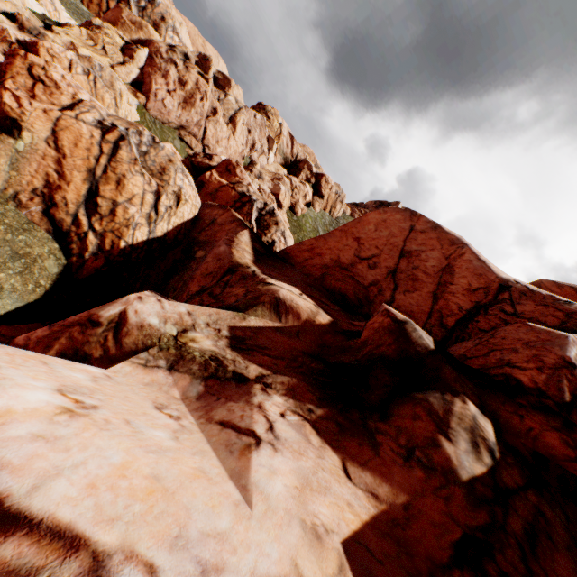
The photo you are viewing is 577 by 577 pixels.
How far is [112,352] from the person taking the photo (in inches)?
329

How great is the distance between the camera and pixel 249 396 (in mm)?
7684

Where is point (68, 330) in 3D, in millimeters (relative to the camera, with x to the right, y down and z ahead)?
(-6393, 1216, 8367)

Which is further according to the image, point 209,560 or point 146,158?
point 146,158

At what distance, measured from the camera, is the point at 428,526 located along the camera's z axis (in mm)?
5449

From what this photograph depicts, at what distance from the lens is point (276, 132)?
49719 mm

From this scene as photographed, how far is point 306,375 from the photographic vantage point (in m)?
9.55

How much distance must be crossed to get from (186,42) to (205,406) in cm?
9851

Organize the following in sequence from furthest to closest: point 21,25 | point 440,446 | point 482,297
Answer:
1. point 21,25
2. point 482,297
3. point 440,446

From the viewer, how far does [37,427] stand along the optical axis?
3633 mm

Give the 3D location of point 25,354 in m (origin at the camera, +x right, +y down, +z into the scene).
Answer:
(-4.99, 1.26, 5.48)

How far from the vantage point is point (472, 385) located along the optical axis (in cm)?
1023

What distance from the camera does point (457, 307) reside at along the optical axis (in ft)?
57.1

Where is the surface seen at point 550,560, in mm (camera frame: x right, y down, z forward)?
(5213, 5410, 5742)

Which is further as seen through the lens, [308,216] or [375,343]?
[308,216]

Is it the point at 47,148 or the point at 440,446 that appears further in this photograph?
the point at 47,148

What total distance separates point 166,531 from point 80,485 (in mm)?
1096

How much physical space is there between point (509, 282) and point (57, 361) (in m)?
21.2

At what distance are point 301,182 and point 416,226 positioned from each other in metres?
32.6

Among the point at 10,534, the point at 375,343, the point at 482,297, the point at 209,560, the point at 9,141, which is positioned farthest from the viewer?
the point at 482,297

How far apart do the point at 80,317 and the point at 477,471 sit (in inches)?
445

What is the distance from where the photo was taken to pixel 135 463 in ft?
12.8

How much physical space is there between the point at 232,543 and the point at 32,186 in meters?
18.3
